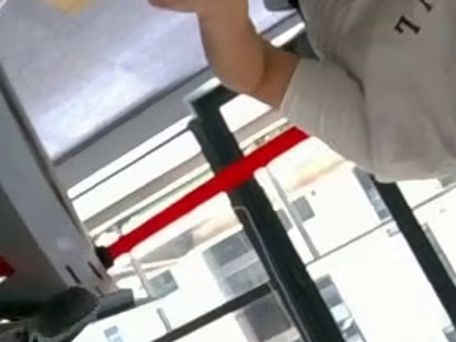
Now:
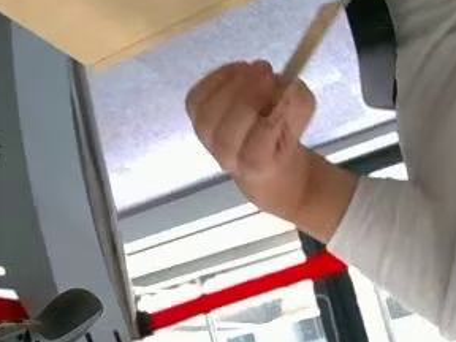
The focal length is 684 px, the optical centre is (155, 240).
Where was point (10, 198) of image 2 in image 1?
out of view
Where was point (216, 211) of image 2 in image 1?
[123, 158]
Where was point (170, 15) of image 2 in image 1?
out of view
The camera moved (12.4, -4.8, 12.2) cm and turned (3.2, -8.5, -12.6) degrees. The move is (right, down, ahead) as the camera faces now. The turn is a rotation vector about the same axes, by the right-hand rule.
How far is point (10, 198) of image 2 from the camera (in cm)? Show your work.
In image 1: out of view, so can't triangulate
Estimated depth ~ 125.3 cm
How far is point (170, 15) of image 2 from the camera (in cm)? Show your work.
In image 1: out of view, so can't triangulate
Estimated depth ~ 57.2 cm
